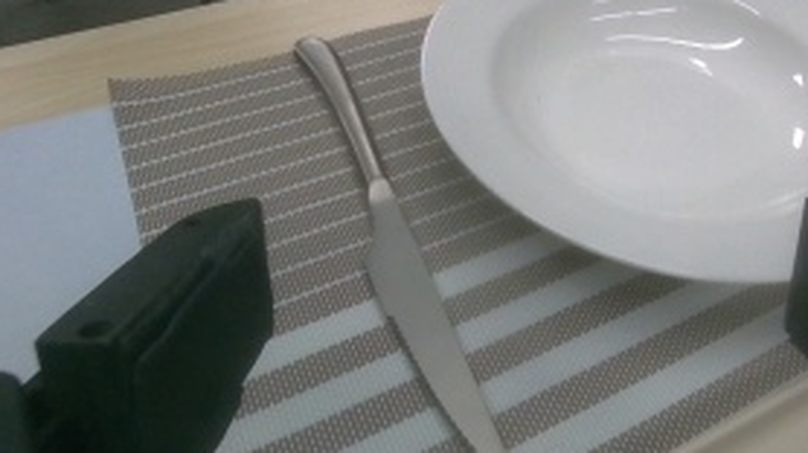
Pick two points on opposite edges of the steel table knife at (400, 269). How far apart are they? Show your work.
True size ~ 1.9 cm
Opposite edges: (374, 281), (422, 260)
Size in the image = sqrt((422 - 374)**2 + (281 - 260)**2) = 52 px
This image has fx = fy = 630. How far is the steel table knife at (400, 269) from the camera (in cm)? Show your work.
Distance from the camera = focal length * true size / size in the image = 630 * 1.9 / 52 = 23.0 cm
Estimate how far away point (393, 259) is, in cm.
23.2
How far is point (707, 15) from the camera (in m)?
0.314
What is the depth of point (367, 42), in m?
0.321
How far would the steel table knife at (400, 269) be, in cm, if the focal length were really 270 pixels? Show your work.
Distance from the camera = focal length * true size / size in the image = 270 * 1.9 / 52 = 9.9 cm
